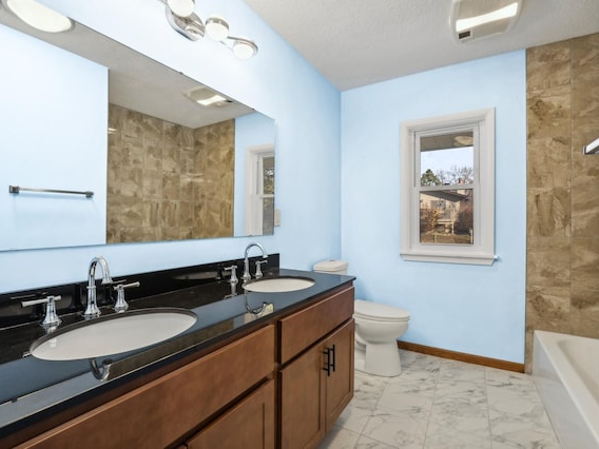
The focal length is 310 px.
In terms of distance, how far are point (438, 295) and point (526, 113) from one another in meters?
1.56

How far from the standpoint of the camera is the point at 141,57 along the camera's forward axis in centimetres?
131

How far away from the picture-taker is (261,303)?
3.88 feet

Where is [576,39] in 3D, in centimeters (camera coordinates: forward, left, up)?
(219, -194, 130)

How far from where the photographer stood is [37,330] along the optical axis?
869 mm

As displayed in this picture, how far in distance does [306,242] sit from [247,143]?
967 millimetres

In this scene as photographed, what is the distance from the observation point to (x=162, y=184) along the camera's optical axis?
1.39 meters

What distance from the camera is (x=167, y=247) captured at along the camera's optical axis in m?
1.43

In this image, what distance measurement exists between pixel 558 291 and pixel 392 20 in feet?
7.28

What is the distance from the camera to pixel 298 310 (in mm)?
1260

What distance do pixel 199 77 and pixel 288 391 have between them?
4.91 feet

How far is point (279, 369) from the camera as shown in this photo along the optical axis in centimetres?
115

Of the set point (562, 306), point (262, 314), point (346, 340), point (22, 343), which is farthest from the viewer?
point (562, 306)

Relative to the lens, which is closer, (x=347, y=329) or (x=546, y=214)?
(x=347, y=329)

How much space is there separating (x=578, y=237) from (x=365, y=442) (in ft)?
6.57

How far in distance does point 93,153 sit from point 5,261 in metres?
0.45

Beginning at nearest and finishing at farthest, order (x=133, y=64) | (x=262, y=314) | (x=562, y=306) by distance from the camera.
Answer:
(x=262, y=314) < (x=133, y=64) < (x=562, y=306)

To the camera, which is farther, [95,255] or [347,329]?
[347,329]

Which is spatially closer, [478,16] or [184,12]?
[184,12]

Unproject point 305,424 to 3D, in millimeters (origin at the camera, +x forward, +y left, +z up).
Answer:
(1300, -24, -837)

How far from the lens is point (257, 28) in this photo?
1975 millimetres

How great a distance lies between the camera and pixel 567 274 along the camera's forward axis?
2217 millimetres

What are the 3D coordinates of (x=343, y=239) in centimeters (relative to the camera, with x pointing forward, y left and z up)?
(307, -43, -15)
